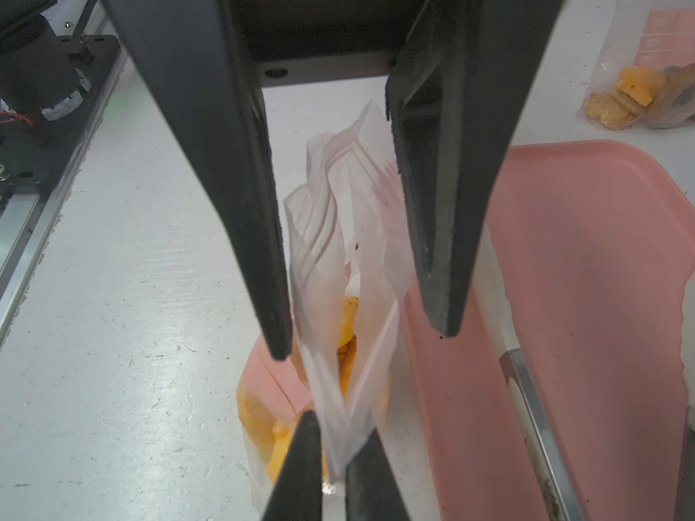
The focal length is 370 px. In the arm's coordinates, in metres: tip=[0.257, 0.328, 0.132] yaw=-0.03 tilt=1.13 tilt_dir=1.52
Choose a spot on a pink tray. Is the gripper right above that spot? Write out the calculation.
Pink tray: pixel (603, 238)
Going straight down, the gripper lands at: (322, 429)
Offset right in the image ≈ 0.219 m
Offset up in the image ≈ 0.138 m
Image right, in the arm's axes = (cos(yaw), sin(yaw)) = (cos(-0.03), sin(-0.03)) = (1.000, -0.030)
Image up, in the arm's axes = (-sin(yaw), cos(yaw)) = (0.030, 1.000)
Move = offset right · image right + offset up · image up = 0.219 · (1.000, -0.030) + 0.138 · (0.030, 1.000) = (0.223, 0.131) m
Goal = tip + move = (0.257, 0.328) + (0.223, 0.131) = (0.480, 0.459) m
Distance to move = √(0.223² + 0.131²) = 0.259 m
Lined up (within 0.02 m)? 0.259 ≥ 0.02, so no
